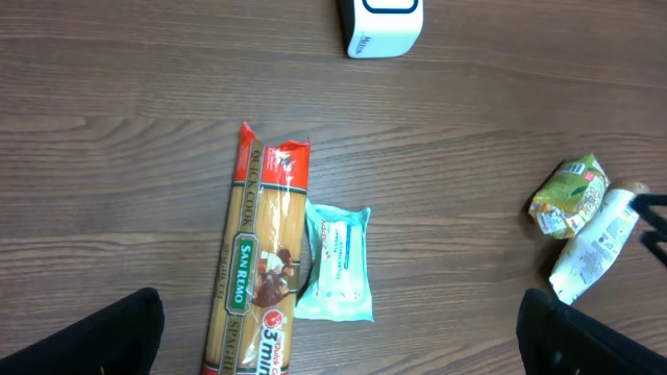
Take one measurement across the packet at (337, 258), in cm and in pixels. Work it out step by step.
True size ≈ 12.3 cm
Endpoints: (333, 320), (341, 210)
Size in the image = √((341 - 333)² + (320 - 210)²) = 110 px
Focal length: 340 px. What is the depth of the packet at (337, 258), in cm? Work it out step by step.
Distance from the camera = focal length · true size / size in the image = 340 · 12.3 / 110 = 38.0 cm
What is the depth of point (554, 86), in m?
0.53
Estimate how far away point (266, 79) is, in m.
0.41
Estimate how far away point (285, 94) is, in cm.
41.2
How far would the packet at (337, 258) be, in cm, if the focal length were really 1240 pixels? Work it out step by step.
Distance from the camera = focal length · true size / size in the image = 1240 · 12.3 / 110 = 138.7 cm
